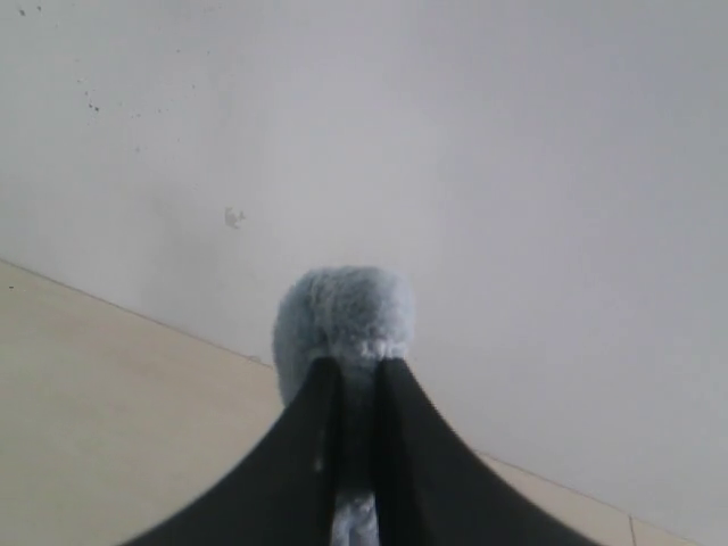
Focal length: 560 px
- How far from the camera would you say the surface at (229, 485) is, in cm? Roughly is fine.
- 7cm
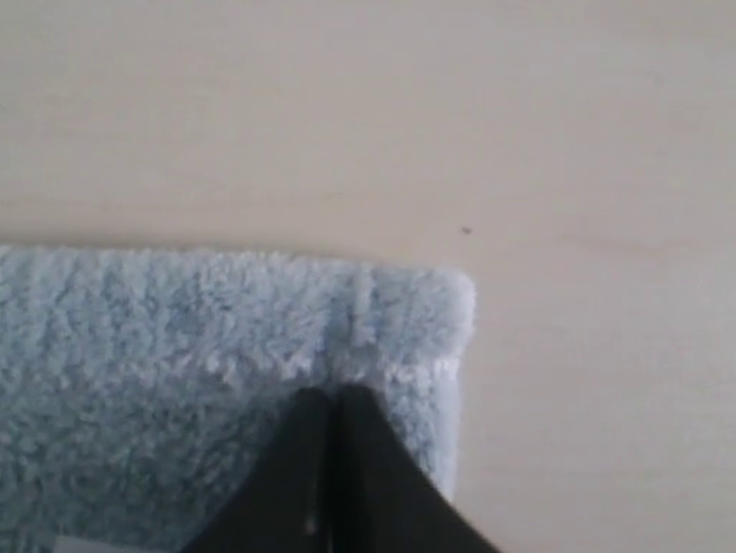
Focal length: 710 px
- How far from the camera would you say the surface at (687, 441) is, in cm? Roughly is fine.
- 14cm
